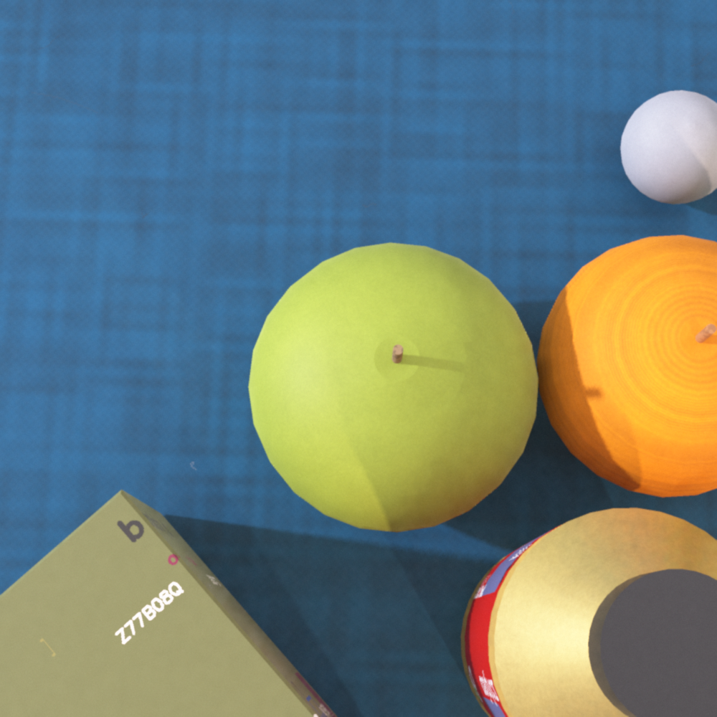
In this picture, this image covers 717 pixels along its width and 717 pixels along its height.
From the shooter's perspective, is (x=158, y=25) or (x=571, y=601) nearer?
(x=571, y=601)

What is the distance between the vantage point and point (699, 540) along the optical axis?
275mm

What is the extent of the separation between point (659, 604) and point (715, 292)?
11.2 cm

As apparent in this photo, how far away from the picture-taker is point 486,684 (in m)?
0.305

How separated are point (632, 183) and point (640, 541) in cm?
15.1

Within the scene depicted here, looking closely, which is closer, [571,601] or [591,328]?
[571,601]

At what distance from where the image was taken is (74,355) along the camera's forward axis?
38.6 cm

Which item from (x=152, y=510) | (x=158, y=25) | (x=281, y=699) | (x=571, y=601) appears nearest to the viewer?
(x=571, y=601)

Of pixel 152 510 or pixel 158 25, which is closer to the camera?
pixel 152 510

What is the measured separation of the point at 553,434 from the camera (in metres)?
0.380

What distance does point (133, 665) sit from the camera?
302mm

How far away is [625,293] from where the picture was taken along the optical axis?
326 mm

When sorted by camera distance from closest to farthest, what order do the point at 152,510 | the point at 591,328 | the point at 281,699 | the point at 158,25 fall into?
the point at 281,699
the point at 591,328
the point at 152,510
the point at 158,25

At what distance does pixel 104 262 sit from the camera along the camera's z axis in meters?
0.392

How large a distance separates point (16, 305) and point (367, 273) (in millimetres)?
127

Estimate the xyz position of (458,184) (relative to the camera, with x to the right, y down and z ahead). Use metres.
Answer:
(0.032, -0.055, 0.397)

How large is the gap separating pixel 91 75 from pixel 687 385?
0.705ft

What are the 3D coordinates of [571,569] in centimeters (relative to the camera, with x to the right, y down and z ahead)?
(4.5, 4.5, 26.7)

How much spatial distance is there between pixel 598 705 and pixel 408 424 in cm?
8.6

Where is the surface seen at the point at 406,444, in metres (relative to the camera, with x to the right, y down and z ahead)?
(0.012, 0.021, 0.311)

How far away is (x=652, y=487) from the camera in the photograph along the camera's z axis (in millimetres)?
337

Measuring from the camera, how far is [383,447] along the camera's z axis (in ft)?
1.020

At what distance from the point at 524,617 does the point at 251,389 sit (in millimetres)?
105
